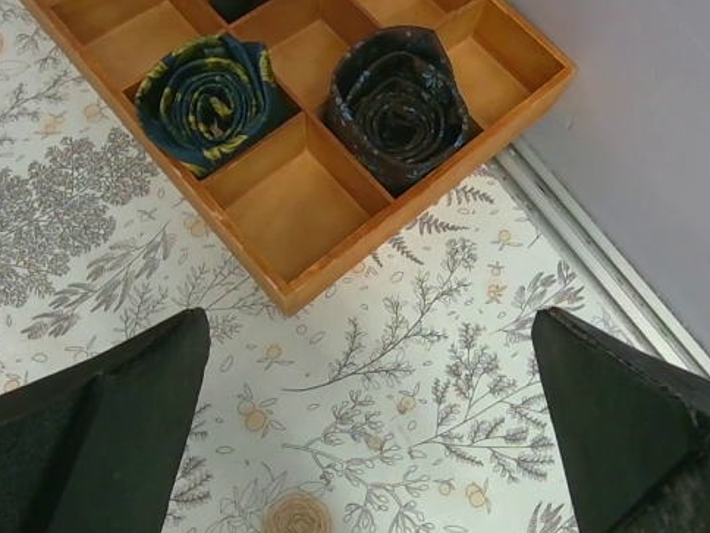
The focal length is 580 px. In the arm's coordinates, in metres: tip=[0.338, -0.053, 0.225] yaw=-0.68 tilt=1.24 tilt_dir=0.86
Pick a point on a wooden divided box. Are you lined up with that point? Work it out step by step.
Wooden divided box: pixel (295, 207)
Where the gripper would land if it went straight down: (343, 410)
Offset right in the image ≈ -0.036 m
Offset up in the image ≈ 0.132 m
Image right, in the arm's axes = (cos(yaw), sin(yaw)) = (cos(-0.68), sin(-0.68)) = (0.778, -0.629)
Image up, in the arm's axes = (-sin(yaw), cos(yaw)) = (0.629, 0.778)
Move = offset right * image right + offset up * image up = -0.036 * (0.778, -0.629) + 0.132 * (0.629, 0.778) = (0.055, 0.125) m
Goal = tip + move = (0.338, -0.053) + (0.055, 0.125) = (0.393, 0.072) m
Length of the move = sqrt(0.055^2 + 0.125^2) = 0.137 m
Lined up (within 0.02 m)? 0.137 >= 0.02, so no
